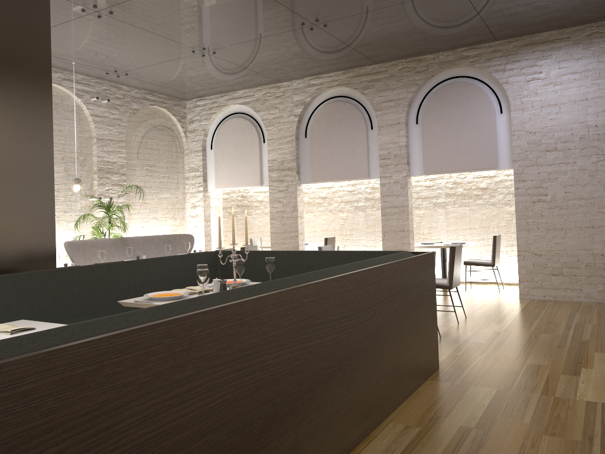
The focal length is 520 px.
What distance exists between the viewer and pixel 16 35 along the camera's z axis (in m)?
4.09

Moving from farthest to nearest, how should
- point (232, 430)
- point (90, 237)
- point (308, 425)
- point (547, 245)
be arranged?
point (90, 237)
point (547, 245)
point (308, 425)
point (232, 430)

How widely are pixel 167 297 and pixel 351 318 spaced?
1381 mm

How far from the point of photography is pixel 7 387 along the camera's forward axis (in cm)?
128

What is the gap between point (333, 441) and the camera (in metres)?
2.73

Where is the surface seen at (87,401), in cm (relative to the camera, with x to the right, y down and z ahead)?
(-61, 55, 148)

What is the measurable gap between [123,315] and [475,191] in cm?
858

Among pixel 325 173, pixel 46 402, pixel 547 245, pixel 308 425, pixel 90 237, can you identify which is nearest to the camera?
pixel 46 402

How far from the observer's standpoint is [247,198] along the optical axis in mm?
12080

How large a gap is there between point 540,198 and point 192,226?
261 inches

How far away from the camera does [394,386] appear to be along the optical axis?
3500 millimetres

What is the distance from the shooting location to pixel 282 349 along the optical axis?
2.34 m

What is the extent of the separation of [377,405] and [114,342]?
2129 mm

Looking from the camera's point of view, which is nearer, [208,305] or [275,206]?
[208,305]

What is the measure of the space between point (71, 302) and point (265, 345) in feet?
7.44

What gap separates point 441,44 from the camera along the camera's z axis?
7920 millimetres

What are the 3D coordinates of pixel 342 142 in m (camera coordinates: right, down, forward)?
(0.72, -1.12, 9.29)

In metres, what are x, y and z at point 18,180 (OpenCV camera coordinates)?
(-2.20, -0.19, 4.05)

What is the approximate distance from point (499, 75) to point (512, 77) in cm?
19

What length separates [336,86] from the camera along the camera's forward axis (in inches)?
365

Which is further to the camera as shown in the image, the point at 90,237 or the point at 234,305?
the point at 90,237

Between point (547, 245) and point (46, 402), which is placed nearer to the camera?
point (46, 402)

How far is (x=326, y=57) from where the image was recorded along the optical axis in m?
8.37
